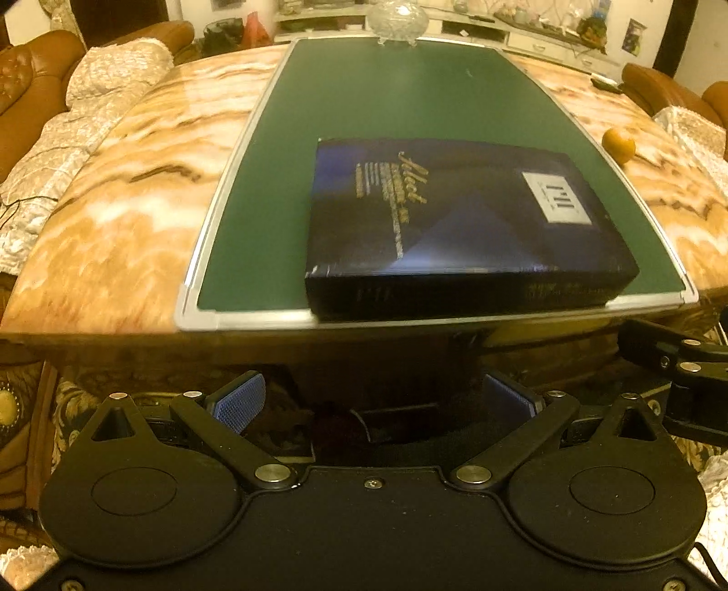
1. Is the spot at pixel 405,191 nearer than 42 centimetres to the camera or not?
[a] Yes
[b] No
a
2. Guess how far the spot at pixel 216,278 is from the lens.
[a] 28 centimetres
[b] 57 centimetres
a
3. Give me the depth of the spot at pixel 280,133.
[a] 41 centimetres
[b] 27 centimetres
a
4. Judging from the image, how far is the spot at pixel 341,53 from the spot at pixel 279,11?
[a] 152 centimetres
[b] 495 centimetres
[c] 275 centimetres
a
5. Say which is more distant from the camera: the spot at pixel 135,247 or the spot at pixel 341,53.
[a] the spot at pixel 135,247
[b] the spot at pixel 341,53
b
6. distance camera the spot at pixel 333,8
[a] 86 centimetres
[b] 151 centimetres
b
